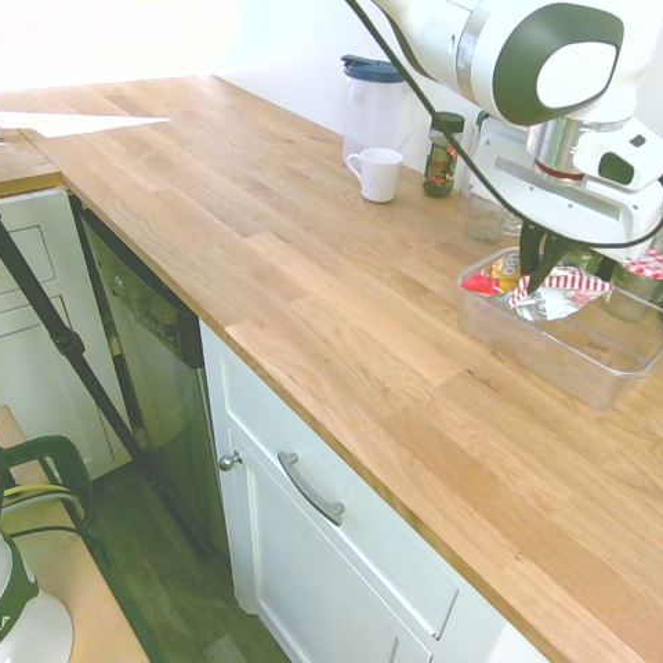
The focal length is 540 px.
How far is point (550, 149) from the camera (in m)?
0.481
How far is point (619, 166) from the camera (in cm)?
45.5
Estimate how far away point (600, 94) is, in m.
0.409
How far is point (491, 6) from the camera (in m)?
0.379
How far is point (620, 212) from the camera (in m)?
0.492
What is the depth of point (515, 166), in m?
0.548
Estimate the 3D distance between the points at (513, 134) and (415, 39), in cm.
14.5
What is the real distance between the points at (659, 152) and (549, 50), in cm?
16.5
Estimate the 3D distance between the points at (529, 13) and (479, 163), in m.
0.219
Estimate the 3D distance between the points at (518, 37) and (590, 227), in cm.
21.3
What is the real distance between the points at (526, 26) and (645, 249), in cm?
24.3
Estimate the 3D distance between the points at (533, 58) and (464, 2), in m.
0.079
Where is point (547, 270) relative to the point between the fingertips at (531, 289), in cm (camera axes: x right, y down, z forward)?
0.7, -1.8, -4.1
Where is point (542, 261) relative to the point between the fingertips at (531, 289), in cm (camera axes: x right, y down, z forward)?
-0.1, -2.7, -4.5
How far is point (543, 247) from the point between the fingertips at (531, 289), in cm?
6.8
